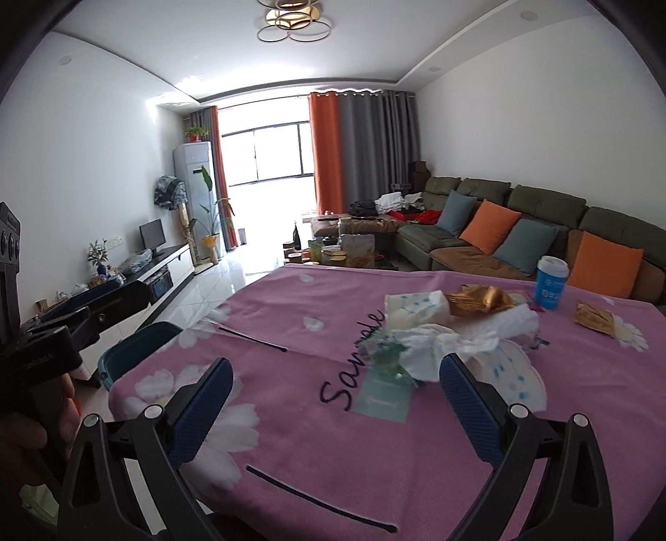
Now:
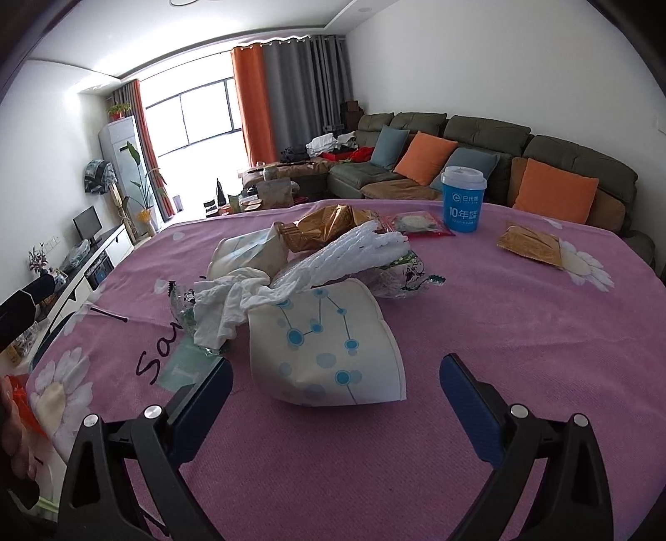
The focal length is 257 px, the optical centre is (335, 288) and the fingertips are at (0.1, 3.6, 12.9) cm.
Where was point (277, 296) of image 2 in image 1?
[488, 348]
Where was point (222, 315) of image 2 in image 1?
[435, 359]
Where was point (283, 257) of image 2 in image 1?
[447, 318]
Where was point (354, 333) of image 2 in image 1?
[520, 373]
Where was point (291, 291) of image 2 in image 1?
[495, 345]
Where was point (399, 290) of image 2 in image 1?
[528, 348]
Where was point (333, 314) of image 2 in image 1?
[507, 362]
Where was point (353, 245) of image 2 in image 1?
[520, 318]
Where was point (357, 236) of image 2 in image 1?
[519, 314]
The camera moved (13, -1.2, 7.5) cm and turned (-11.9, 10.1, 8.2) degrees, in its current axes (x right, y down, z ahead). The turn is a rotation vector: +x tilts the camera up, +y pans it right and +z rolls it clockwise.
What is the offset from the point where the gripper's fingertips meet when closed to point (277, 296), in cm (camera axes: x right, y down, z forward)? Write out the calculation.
In image 1: (488, 348)
Lens distortion: too large to triangulate
Depth ~ 13.9 cm
Right of the camera = (x - centre x) * depth / focal length = (277 - 335) * 13.9 / 257 = -3.1 cm
Down from the camera = (y - centre y) * depth / focal length = (296 - 288) * 13.9 / 257 = 0.4 cm
From the fingertips = (right, down, depth) - fingertips = (-3.1, 0.4, 13.9) - (0.1, 3.6, 12.9) = (-3.2, -3.2, 1.0) cm
If I closed now, would that point be between the fingertips? no
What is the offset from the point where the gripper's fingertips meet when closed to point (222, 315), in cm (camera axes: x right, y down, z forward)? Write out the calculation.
In image 1: (435, 359)
Lens distortion: too large to triangulate
Depth ~ 15.4 cm
Right of the camera ~ -7.3 cm
Down from the camera ~ 1.7 cm
From the fingertips = (right, down, depth) - fingertips = (-7.3, 1.7, 15.4) - (0.1, 3.6, 12.9) = (-7.4, -1.9, 2.5) cm
If I closed now, would that point be between the fingertips? no
